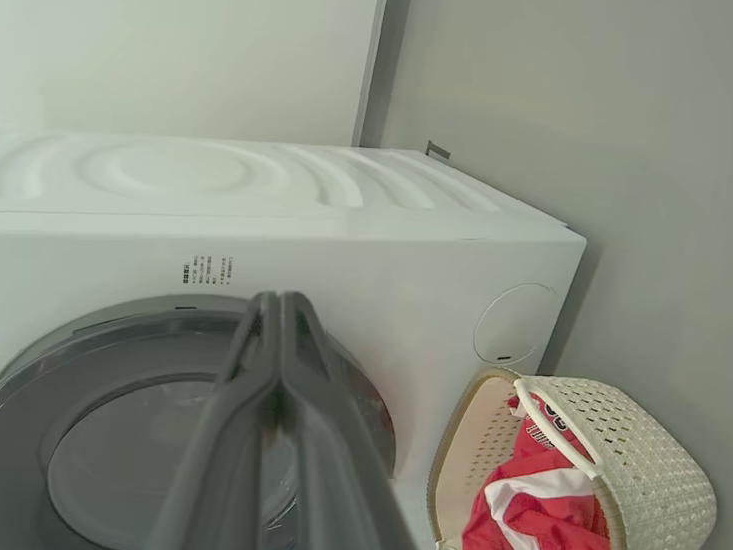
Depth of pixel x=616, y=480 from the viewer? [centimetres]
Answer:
40.3 cm
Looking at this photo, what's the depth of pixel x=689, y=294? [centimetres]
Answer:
50.4 cm
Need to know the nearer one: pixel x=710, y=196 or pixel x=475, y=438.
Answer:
Pixel x=710, y=196
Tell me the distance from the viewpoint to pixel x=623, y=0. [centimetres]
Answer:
57.4 cm
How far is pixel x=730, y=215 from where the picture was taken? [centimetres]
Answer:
46.9 cm
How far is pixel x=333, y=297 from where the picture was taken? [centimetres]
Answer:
47.7 cm
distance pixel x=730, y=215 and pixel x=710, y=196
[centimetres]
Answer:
2.5 cm
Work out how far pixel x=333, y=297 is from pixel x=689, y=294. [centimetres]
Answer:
32.3 cm
